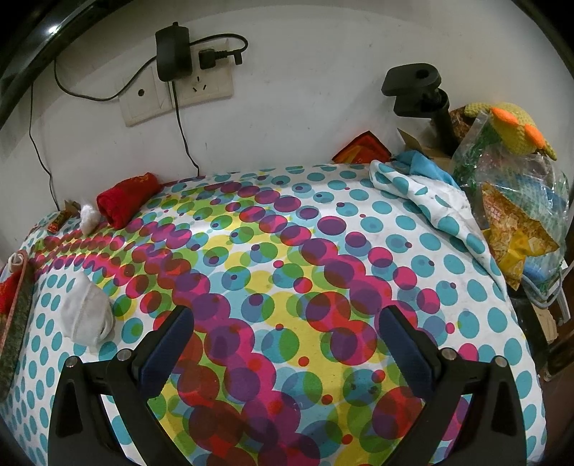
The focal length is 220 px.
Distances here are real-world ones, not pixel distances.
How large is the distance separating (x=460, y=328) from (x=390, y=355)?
0.066 metres

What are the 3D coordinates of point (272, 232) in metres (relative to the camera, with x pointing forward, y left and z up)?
(0.214, 0.013, 0.011)

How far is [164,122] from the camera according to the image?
24.7 centimetres

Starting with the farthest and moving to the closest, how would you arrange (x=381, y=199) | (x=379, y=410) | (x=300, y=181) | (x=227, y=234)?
(x=300, y=181), (x=381, y=199), (x=227, y=234), (x=379, y=410)

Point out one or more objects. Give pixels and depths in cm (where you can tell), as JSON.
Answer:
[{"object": "black adapter", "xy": [172, 52]}, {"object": "wall socket", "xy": [179, 90], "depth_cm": 21.6}]

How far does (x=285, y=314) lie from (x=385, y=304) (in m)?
0.074

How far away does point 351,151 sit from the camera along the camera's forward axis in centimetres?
29.8

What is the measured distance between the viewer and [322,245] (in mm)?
197

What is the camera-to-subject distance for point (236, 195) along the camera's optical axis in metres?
0.268

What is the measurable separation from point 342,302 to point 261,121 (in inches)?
9.87

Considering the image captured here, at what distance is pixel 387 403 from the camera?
97 millimetres

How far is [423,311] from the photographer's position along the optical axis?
13.8 centimetres

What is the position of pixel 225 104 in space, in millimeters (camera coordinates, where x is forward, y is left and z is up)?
(246, 80, 185)

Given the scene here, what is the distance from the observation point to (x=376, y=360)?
119mm

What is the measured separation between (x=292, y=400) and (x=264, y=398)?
1.6 centimetres

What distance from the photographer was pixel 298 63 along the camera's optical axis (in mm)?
213

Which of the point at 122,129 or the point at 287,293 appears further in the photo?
the point at 122,129

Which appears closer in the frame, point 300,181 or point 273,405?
point 273,405
